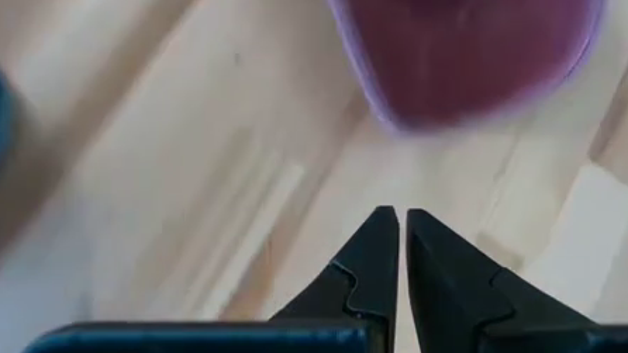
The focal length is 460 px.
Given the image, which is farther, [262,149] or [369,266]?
[262,149]

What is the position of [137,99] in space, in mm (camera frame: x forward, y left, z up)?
(216, 79, 36)

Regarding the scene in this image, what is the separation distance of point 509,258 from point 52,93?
0.23 m

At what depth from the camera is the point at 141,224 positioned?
0.21 meters

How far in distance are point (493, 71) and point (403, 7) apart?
5.6 centimetres

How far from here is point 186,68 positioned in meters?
0.22

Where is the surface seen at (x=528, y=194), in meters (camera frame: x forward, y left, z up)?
(0.238, -0.118, -0.010)

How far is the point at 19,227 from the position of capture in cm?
20.8

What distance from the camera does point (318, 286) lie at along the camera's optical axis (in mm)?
69

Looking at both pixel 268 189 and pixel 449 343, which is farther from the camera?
pixel 268 189

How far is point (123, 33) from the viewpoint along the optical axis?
0.710ft

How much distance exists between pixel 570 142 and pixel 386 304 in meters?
0.23

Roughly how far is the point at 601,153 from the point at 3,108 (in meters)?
0.30

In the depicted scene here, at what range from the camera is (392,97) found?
8.38 inches

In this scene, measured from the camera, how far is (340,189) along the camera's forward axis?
226 mm

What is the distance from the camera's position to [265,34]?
0.736 feet

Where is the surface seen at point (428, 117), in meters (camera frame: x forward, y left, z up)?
(0.225, -0.058, 0.030)

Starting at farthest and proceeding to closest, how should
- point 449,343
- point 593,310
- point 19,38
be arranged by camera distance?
point 593,310 > point 19,38 > point 449,343

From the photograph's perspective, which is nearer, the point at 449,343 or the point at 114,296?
the point at 449,343

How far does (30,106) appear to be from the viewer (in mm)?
210

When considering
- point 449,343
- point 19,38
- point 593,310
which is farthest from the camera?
point 593,310

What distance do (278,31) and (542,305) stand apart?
0.19m

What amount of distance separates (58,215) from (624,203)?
0.957 ft
